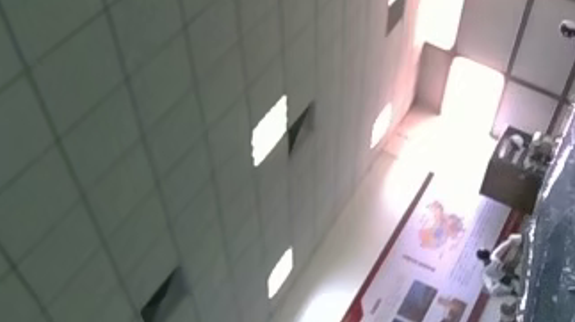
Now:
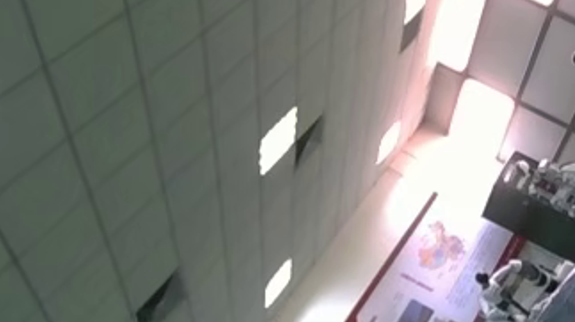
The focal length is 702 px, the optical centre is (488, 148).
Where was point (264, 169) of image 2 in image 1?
[257, 160]
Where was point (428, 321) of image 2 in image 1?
[432, 300]
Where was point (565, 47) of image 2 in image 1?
[551, 18]
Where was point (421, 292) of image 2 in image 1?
[423, 273]
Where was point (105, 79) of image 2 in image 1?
[90, 79]
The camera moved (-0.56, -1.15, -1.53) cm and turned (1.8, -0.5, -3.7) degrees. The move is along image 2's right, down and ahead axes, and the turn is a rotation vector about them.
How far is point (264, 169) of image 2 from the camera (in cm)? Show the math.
In image 1: (257, 160)
Lens distortion: small
With the camera's turn undone = (257, 160) rotated by (-1.8, 0.5, 3.7) degrees = (263, 167)
Disparity in y = 167 - 169 = -2 px, too small to triangulate
Depth by eye ≈ 647.0 cm
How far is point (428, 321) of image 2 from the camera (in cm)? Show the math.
In image 1: (432, 300)
Lens distortion: small
With the camera's turn undone = (432, 300) rotated by (-1.8, 0.5, 3.7) degrees = (427, 319)
Disparity in y = 319 - 321 = -2 px, too small to triangulate
Depth by eye ≈ 895.2 cm
